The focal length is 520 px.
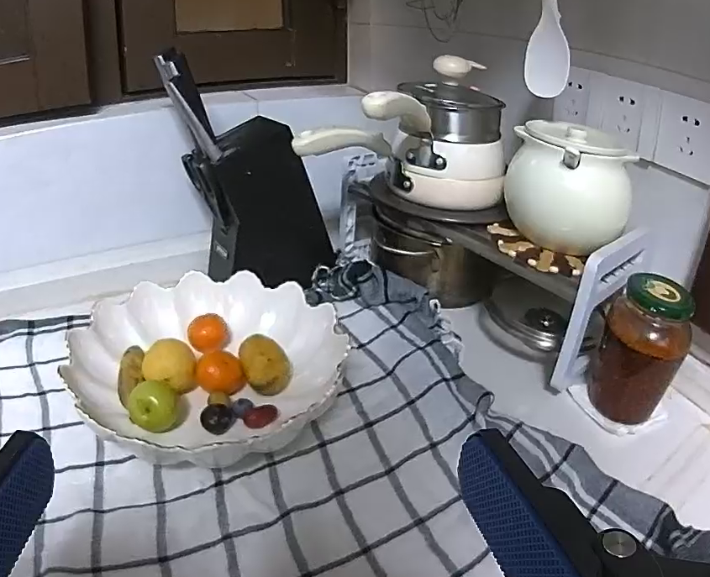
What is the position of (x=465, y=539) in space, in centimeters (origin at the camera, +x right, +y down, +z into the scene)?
(9.8, 20.3, 38.5)

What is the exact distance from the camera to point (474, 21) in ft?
2.084

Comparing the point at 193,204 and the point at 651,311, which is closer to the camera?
the point at 651,311

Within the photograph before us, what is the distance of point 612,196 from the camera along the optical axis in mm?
515

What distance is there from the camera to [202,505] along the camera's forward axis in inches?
15.45

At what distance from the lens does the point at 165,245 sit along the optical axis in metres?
0.701

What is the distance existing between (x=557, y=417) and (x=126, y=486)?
1.443ft

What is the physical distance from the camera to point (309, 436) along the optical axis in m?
0.479

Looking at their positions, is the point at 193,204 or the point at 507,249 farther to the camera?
the point at 193,204

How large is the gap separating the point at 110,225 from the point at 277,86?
13.03 inches

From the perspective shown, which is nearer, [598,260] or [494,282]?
[598,260]

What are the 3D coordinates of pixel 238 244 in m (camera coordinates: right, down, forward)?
(-0.143, -0.054, 0.627)

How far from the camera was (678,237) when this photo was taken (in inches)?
21.71

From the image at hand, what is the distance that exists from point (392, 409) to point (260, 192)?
298 mm

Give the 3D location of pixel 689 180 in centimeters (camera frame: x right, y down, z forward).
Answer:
(40.8, -12.3, 51.9)

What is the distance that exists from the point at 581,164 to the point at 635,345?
194 millimetres

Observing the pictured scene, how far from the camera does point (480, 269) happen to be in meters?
0.694

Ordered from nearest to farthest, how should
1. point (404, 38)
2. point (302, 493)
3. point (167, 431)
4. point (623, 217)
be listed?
point (302, 493)
point (167, 431)
point (623, 217)
point (404, 38)

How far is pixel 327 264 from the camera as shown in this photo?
2.357 ft

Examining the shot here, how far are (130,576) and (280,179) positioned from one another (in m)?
0.468

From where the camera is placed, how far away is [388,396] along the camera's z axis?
534 mm

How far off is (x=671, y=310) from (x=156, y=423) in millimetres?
507

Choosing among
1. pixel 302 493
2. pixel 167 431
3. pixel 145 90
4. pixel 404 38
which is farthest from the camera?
pixel 404 38
